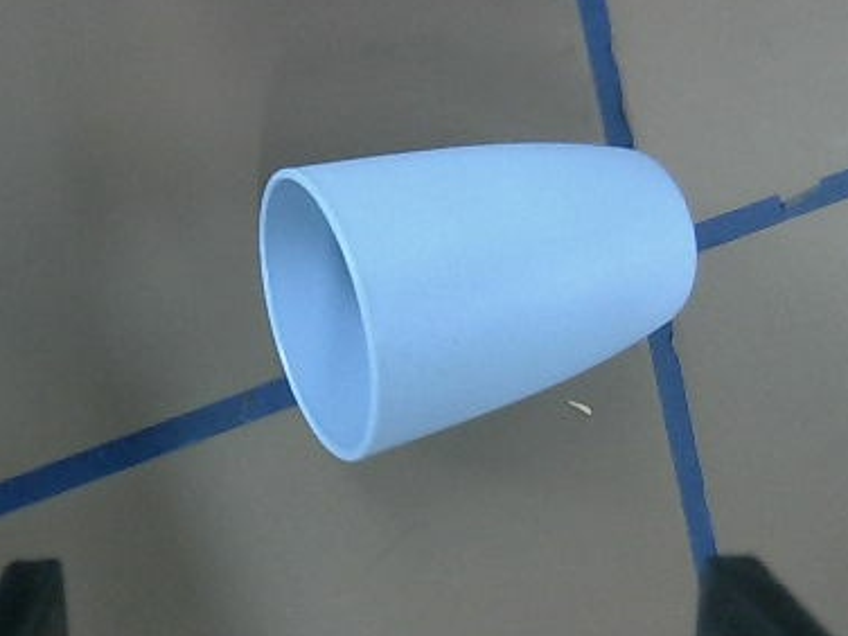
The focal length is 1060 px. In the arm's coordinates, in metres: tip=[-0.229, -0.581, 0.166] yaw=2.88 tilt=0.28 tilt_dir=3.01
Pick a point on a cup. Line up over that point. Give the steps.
Cup: at (449, 280)
Going straight down, the gripper lands at: (205, 369)
Gap right in the picture ≈ 0.047 m
Gap up in the picture ≈ 0.033 m
Picture right, in the arm's axes = (cos(yaw), sin(yaw)) = (cos(2.88), sin(2.88)) = (-0.966, 0.259)
Picture up, in the arm's axes = (-sin(yaw), cos(yaw)) = (-0.259, -0.966)
Move = gap right × picture right + gap up × picture up = 0.047 × (-0.966, 0.259) + 0.033 × (-0.259, -0.966) = (-0.054, -0.020) m
Goal = tip + move = (-0.229, -0.581) + (-0.054, -0.020) = (-0.283, -0.601) m
Distance to move = √((-0.054)² + (-0.020)²) = 0.058 m
Lined up before the move (within 0.02 m)? 0.058 ≥ 0.02, so no
